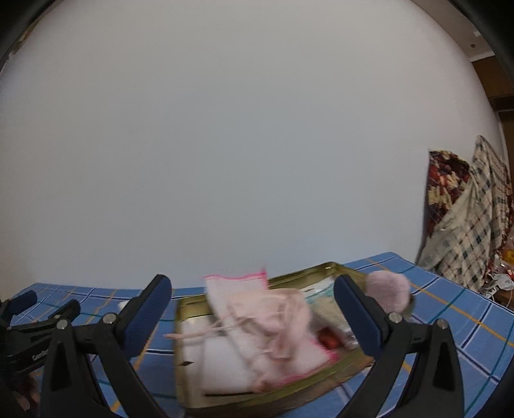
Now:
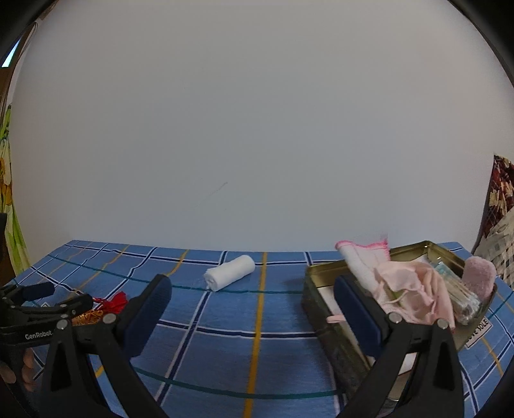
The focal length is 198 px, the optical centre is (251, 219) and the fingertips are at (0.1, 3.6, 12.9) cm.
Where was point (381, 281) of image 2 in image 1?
[232, 311]
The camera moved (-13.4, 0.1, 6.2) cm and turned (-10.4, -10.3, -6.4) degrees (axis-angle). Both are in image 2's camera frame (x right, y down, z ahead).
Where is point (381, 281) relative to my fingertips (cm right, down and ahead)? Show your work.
Same point in image 1: (232, 311)
Lens distortion: too large to triangulate
Depth ~ 18.1 cm
Right of the camera ~ 14.9 cm
Down from the camera ~ 7.2 cm
Offset = (right, down, depth) - fingertips = (14.9, 7.2, 18.1) - (0.1, 3.6, 12.9) = (14.8, 3.6, 5.2) cm
Would closing now pinch that exact spot? no
